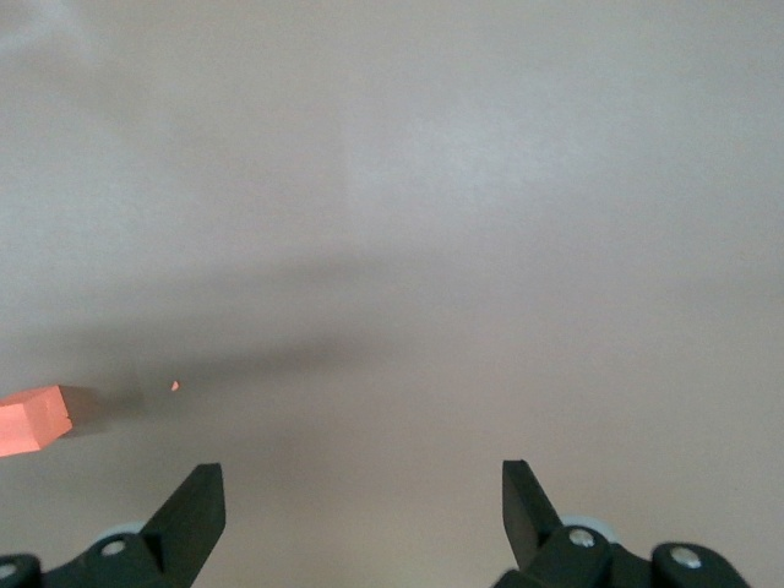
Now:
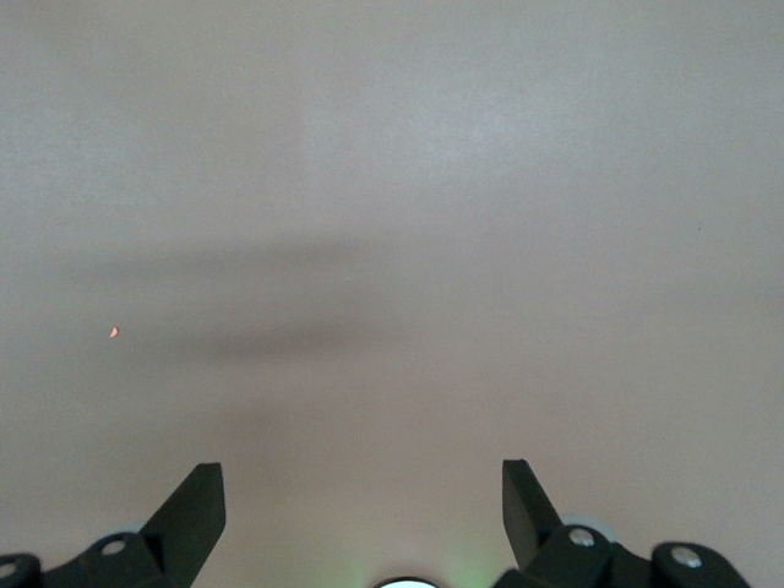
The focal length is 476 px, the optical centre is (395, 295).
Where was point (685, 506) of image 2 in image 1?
[750, 540]
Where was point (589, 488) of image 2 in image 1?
[647, 522]
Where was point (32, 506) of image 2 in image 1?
hidden
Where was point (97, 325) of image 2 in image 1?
[159, 379]
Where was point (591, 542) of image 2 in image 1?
on the gripper
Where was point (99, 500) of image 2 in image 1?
hidden
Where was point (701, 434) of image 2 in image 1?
[760, 464]
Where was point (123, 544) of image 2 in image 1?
on the gripper
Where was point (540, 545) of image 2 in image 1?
on the gripper
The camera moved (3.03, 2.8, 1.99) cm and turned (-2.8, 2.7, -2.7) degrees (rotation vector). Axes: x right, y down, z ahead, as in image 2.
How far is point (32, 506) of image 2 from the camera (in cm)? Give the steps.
Match in image 1: hidden, so can't triangulate
Estimated depth ≈ 65.6 cm
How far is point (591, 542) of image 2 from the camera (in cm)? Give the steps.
Match in image 1: it moves with the camera, so can't triangulate
Estimated depth ≈ 10.1 cm
